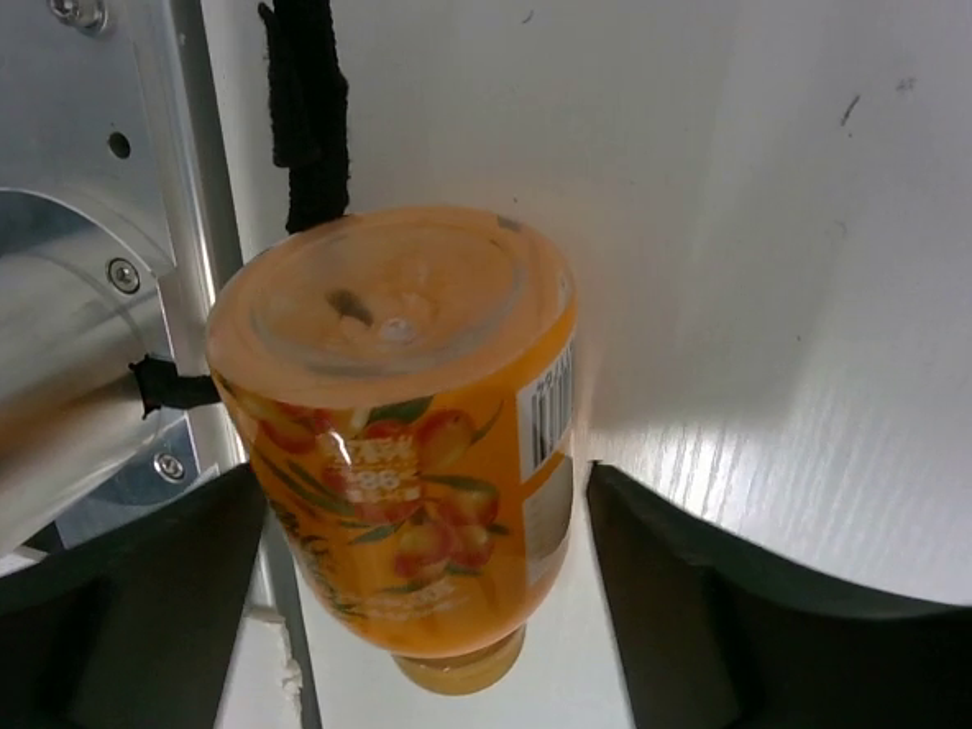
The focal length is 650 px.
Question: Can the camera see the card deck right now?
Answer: No.

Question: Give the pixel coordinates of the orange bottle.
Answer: (416, 445)

